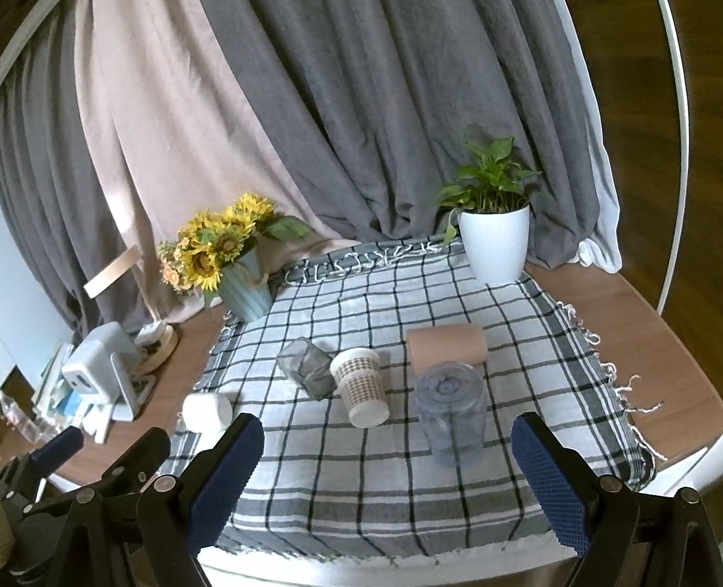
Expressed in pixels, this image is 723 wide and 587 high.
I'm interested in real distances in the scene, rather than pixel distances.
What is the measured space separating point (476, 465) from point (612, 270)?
509 millimetres

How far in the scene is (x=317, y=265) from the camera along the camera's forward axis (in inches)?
31.54

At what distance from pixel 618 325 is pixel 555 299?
130mm

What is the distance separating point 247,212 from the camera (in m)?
0.642

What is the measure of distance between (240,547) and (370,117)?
858mm

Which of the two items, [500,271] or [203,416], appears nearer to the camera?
[203,416]

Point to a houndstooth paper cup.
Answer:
(362, 386)

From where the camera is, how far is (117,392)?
0.521m

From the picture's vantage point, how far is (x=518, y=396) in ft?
1.222

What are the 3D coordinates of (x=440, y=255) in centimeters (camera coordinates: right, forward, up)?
(18.1, 73.5, 9.0)

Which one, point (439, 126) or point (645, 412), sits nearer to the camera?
point (645, 412)

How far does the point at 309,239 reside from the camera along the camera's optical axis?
2.645ft

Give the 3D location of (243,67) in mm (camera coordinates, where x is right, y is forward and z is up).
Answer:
(-271, 560, 508)

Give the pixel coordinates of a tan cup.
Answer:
(446, 346)

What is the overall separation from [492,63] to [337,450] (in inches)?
27.28

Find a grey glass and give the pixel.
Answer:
[308,366]

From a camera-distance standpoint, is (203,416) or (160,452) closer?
(160,452)

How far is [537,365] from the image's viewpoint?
403 millimetres

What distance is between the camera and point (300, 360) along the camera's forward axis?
1.799 ft

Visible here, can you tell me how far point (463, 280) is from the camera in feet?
2.084
